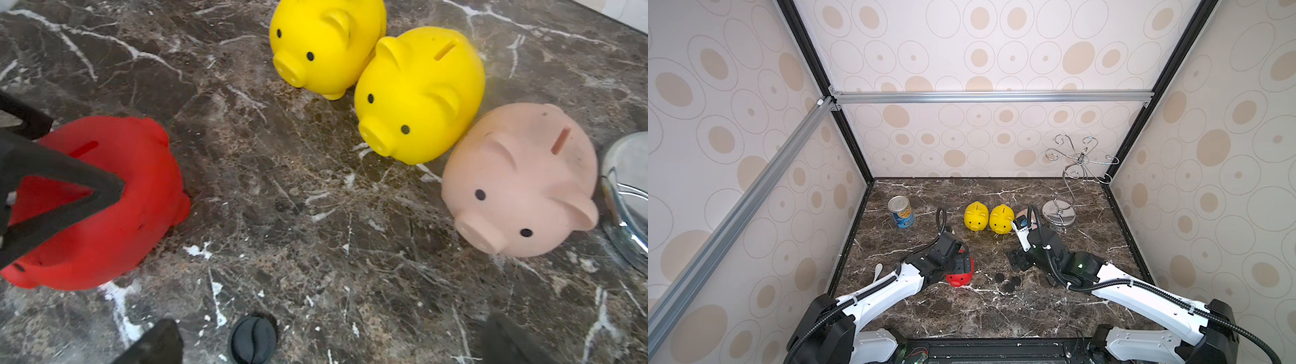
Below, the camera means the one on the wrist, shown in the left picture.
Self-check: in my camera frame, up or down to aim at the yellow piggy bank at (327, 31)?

Up

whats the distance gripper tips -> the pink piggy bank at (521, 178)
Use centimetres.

~18.6 centimeters

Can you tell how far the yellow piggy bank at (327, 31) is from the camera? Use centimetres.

~28.1 centimeters

